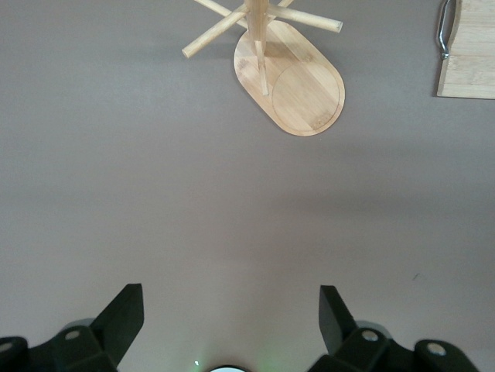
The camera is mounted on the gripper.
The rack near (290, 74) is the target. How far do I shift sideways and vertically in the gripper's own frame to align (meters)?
0.080 m right, 0.230 m up
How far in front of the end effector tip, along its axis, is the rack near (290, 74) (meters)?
0.378 m
